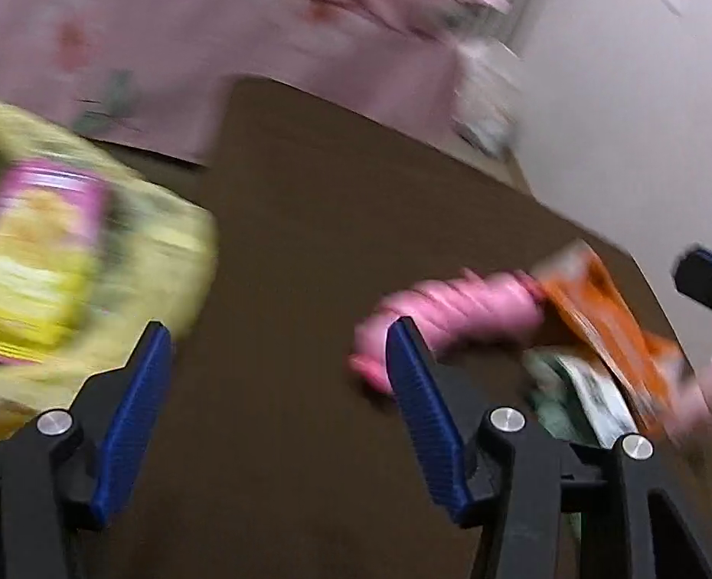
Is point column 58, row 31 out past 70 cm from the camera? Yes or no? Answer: no
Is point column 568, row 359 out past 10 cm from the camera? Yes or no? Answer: yes
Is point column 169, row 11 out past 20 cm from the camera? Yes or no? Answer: yes
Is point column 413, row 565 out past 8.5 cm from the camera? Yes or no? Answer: yes
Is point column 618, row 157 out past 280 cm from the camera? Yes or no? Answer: no
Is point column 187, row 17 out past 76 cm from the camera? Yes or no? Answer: no
